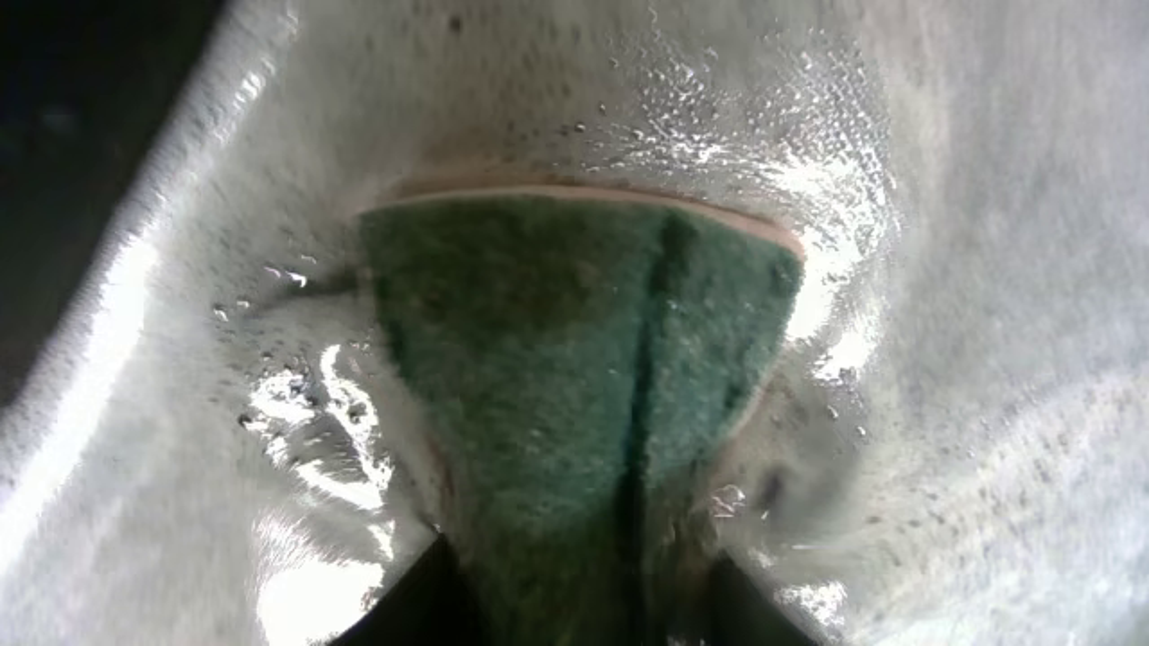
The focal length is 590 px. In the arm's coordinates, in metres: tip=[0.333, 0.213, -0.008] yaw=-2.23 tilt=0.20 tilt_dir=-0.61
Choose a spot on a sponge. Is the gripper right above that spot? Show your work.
Sponge: pixel (584, 305)
Spot straight below the gripper: (570, 530)
Gap right in the image ≈ 0.002 m
Gap up in the image ≈ 0.042 m
Image right, in the arm's axes = (cos(yaw), sin(yaw)) = (cos(-2.23), sin(-2.23)) = (-0.612, -0.790)
Image up, in the arm's axes = (-sin(yaw), cos(yaw)) = (0.790, -0.612)
Move = gap right × image right + gap up × image up = 0.002 × (-0.612, -0.790) + 0.042 × (0.790, -0.612) = (0.032, -0.027) m
New position = tip + move = (0.333, 0.213) + (0.032, -0.027) = (0.365, 0.186) m
Distance to move = √(0.032² + (-0.027)²) = 0.042 m
Lined up (within 0.02 m)? 0.042 ≥ 0.02, so no
